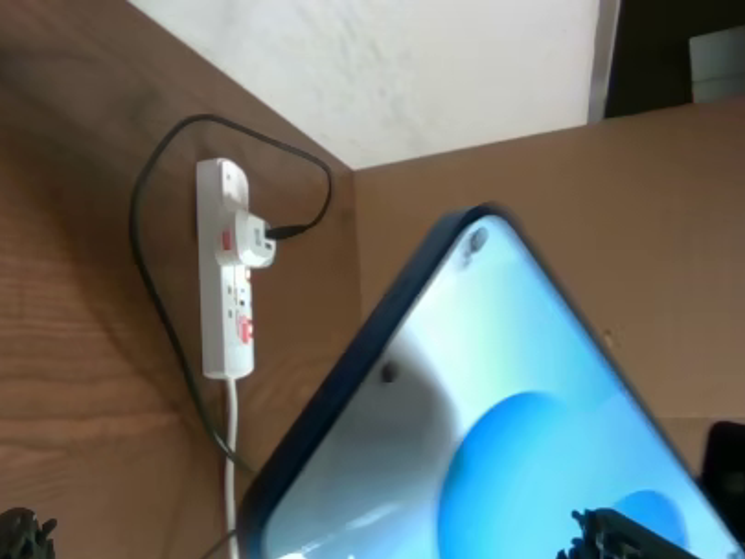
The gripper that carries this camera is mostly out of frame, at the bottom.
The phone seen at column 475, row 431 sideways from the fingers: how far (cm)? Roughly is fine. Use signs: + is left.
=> -3
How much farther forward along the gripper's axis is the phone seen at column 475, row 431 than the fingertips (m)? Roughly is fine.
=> 0.02
